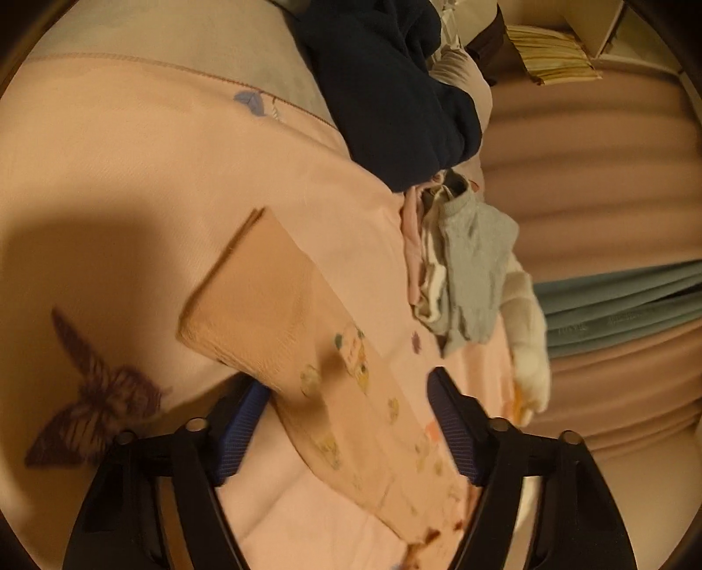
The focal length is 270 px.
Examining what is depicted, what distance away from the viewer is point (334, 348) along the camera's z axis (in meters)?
0.153

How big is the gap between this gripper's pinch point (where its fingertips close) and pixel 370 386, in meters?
0.060

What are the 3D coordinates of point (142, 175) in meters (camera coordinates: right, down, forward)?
(-0.072, -0.043, 0.065)

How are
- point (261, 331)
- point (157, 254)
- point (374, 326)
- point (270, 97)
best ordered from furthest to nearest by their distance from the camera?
point (374, 326)
point (270, 97)
point (261, 331)
point (157, 254)

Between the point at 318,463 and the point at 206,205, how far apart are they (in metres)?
0.133

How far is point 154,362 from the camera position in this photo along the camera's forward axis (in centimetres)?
6.7

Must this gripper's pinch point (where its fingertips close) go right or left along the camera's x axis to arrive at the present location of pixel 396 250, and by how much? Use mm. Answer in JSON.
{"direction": "right", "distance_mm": 47}

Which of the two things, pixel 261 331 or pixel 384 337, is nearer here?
pixel 261 331

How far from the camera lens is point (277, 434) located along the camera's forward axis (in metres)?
0.105

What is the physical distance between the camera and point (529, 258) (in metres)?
1.040

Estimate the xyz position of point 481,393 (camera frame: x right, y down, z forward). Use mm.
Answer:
(273, 193, 485)

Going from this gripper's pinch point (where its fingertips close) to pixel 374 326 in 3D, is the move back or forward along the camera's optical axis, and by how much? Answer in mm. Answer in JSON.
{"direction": "forward", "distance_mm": 71}

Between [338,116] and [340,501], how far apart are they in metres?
0.298

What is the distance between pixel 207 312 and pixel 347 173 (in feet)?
0.486

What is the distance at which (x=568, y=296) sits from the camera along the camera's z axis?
96.7 centimetres

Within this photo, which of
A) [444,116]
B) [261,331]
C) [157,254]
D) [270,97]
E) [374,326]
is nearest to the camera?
[157,254]

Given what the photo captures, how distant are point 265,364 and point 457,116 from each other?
316mm

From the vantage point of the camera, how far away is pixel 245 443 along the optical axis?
77mm

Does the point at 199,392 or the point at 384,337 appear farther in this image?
the point at 384,337

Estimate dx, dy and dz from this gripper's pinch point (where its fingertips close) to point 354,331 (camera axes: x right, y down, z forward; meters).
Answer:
(0.003, -0.014, 0.045)

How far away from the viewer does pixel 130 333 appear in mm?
62

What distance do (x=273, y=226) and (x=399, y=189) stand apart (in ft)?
0.549

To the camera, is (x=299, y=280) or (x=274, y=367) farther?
(x=299, y=280)

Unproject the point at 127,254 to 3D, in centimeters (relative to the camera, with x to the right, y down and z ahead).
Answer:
(-7.0, -1.4, 6.2)

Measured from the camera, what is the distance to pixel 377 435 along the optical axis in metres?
0.180

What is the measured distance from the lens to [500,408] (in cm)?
51.9

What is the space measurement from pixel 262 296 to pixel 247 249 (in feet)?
0.070
